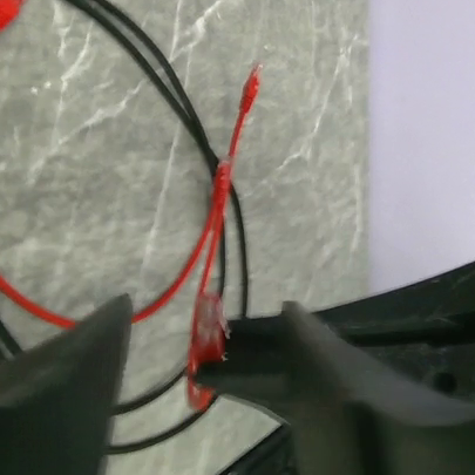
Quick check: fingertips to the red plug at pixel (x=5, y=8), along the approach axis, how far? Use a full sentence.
Measured along the approach axis, the fingertips are short of the red plug at pixel (x=5, y=8) by 19.7 centimeters.
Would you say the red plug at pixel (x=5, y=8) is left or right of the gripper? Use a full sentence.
Horizontally, the red plug at pixel (x=5, y=8) is offset from the gripper to the left.
